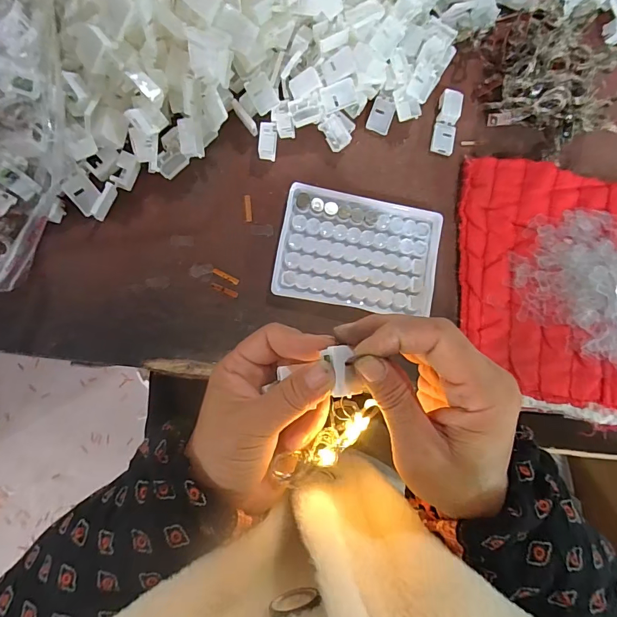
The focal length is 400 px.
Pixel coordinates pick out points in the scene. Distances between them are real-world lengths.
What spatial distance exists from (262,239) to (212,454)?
173 millimetres

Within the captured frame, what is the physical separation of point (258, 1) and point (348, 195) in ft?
0.48

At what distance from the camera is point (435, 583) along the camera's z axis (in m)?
0.19

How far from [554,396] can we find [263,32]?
370mm

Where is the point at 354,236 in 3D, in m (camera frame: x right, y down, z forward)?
(0.039, -0.060, 0.330)

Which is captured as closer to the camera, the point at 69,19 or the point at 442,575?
the point at 442,575

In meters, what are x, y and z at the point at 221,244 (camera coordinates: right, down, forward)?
(-0.070, -0.051, 0.319)

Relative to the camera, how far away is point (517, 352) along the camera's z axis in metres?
0.33

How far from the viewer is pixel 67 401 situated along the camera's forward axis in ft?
3.18

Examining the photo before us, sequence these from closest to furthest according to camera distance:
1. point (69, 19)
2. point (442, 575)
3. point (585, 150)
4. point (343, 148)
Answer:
point (442, 575)
point (69, 19)
point (343, 148)
point (585, 150)

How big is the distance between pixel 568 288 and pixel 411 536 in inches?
9.91

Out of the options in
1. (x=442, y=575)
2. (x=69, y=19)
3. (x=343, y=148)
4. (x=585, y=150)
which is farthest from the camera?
(x=585, y=150)

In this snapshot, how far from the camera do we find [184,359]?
11.90 inches

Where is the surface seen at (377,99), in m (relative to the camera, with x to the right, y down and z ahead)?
(0.059, -0.180, 0.342)

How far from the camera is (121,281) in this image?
0.995 ft

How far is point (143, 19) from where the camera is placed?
0.826 ft

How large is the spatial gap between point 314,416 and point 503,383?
0.10m

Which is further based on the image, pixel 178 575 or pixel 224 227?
pixel 224 227

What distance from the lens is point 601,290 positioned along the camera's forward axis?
338mm

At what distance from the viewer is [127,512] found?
0.22 metres

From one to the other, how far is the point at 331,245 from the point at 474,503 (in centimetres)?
20.8

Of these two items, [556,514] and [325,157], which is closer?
[556,514]

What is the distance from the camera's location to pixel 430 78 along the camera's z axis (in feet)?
1.10
